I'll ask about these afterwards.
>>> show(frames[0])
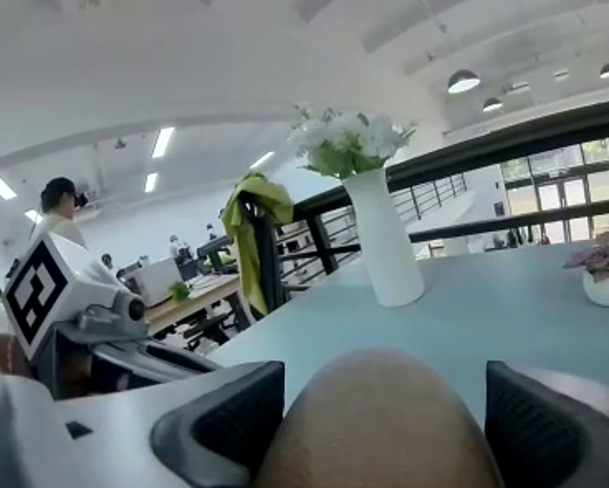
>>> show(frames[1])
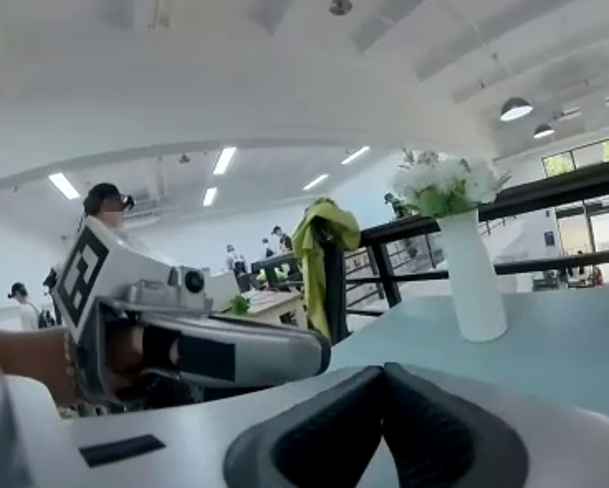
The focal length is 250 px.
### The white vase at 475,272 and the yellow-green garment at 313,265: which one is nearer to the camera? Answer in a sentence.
It looks like the white vase is nearer.

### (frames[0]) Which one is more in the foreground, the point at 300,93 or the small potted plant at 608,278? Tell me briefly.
Closer: the small potted plant at 608,278

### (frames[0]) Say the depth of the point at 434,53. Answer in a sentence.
The depth is 3.36 m.

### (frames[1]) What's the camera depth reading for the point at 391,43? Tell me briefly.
2.80 m, roughly.

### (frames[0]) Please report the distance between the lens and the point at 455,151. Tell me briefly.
About 0.52 m from the camera.

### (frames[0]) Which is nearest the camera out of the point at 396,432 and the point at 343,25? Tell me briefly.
Closer: the point at 396,432

